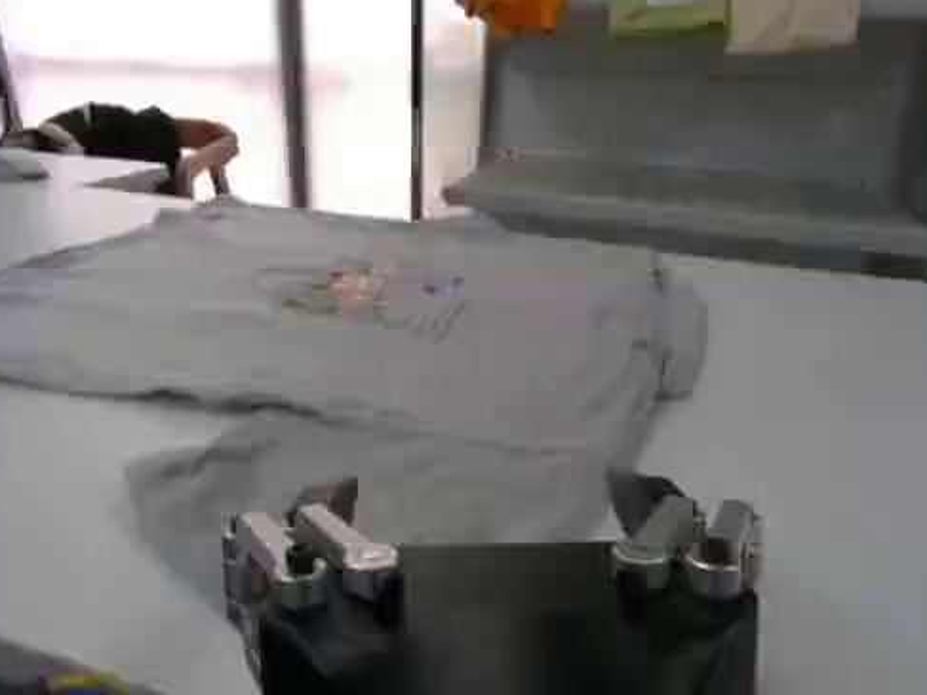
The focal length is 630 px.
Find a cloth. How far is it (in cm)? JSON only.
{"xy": [792, 27], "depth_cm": 100.0}
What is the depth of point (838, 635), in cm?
23.1
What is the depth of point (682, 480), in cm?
31.5
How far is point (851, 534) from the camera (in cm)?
28.2
